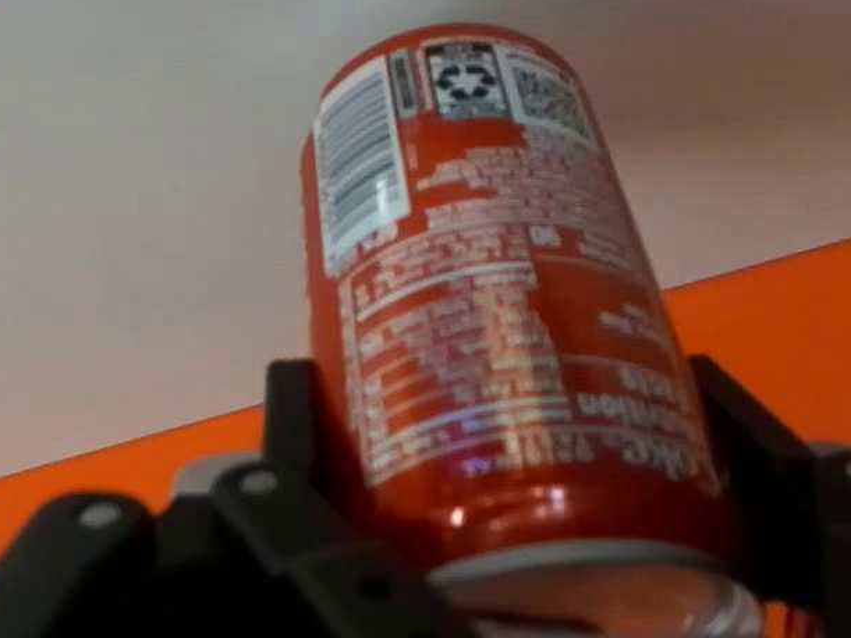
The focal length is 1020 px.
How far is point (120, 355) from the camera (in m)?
0.318
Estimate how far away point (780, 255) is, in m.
0.307
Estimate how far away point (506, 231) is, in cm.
14.4
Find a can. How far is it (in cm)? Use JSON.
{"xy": [510, 400], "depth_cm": 12.4}
